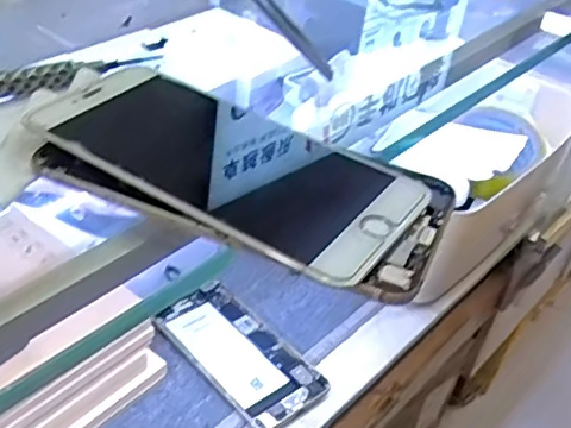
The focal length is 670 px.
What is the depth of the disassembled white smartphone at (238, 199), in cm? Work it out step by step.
Edge pixels: (43, 102), (436, 253)
Physical size parallel to the image plane: about 16.7 cm
Apparent size = sqrt((436 - 43)^2 + (253 - 102)^2) = 421 px
Distance from the camera = focal length * physical size / apparent size = 670 * 16.7 / 421 = 26.6 cm
